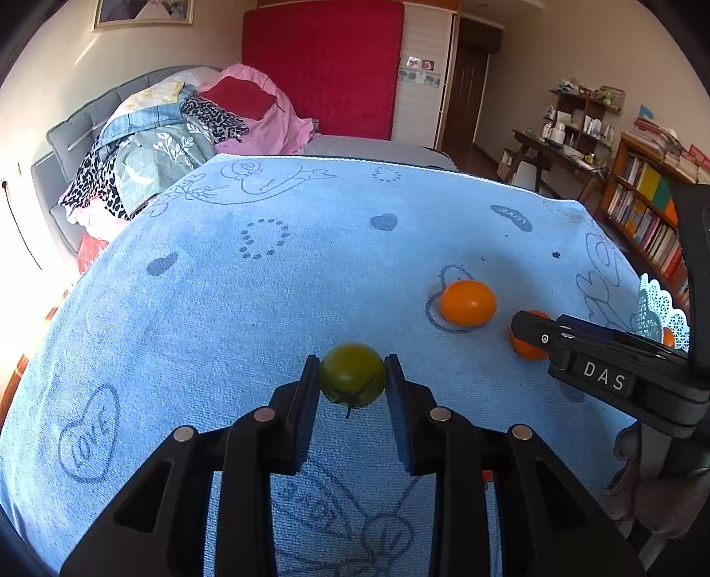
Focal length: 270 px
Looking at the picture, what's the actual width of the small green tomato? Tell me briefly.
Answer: Around 1.2 in, I'd say.
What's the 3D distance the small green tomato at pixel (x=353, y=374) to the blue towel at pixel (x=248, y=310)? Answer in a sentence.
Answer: The distance is about 4.4 in.
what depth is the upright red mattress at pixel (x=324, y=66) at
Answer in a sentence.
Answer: I'd say 84.1 in.
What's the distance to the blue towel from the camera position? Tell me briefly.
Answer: 7.4 in from the camera.
